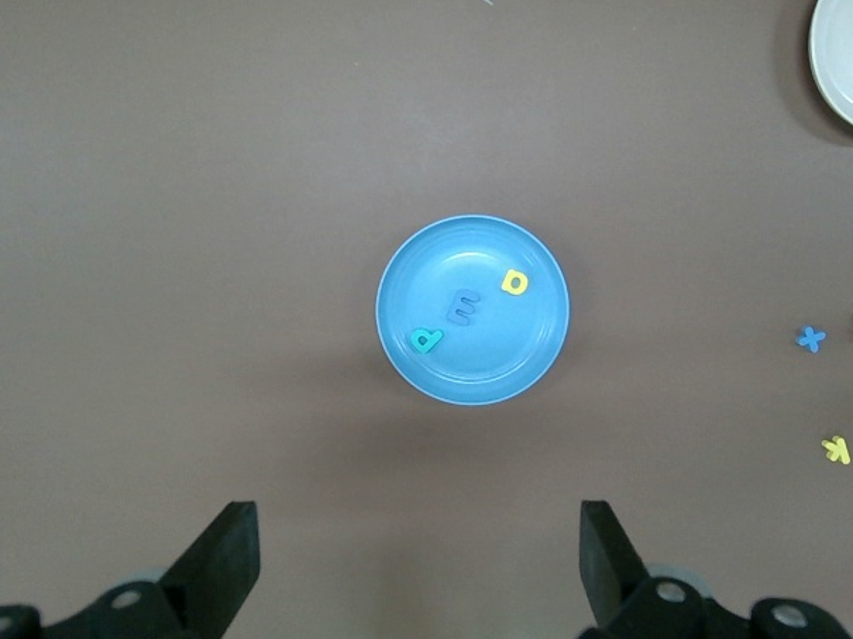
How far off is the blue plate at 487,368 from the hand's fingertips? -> 16.6 in.
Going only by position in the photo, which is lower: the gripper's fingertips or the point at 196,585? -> The point at 196,585.
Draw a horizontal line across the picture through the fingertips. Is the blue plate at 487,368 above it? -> Yes.
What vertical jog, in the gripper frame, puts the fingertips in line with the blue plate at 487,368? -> Down 1.6 in.
